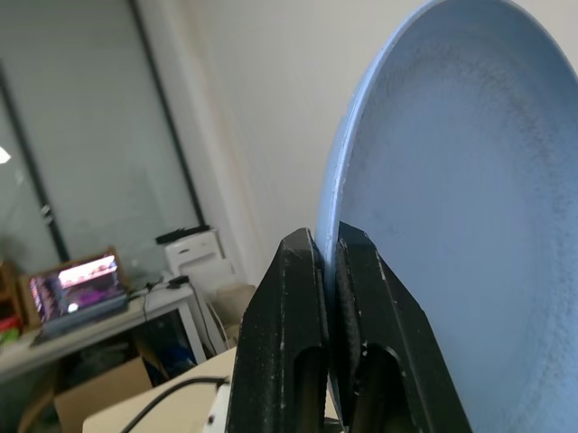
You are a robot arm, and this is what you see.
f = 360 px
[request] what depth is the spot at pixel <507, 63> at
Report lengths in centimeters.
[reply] 15.2
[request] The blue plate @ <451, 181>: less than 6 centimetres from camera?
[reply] no
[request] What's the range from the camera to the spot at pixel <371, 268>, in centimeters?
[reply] 7.1
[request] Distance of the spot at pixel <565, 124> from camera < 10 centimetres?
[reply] no
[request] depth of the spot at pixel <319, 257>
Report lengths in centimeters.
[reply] 7.8
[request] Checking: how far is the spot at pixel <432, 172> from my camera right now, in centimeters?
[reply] 13.4
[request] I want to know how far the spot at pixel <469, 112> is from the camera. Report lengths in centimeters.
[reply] 14.6
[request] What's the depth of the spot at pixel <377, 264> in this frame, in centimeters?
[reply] 7.1
